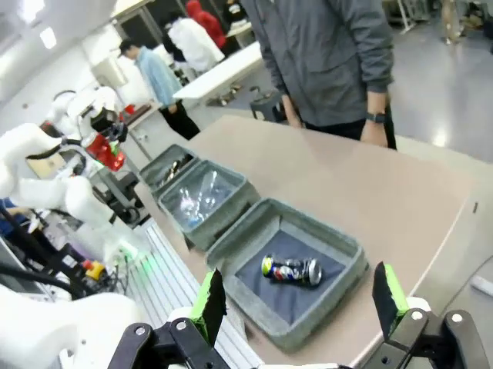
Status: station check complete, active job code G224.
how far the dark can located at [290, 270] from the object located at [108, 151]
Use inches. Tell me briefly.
21.1 inches or so.
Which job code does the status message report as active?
G224
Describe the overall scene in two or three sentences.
A robot gripper with green-lined fingers is over a tan table in a bright indoor workspace. Grey bins line the table, and the nearest one holds a dark, colourful can. A person in a grey jacket stands at the table, with white robot arms on the left and more people in the background.
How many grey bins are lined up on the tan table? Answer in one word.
Three
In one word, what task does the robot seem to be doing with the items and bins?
Sorting
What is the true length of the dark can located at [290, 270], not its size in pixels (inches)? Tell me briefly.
Around 4.7 inches long.
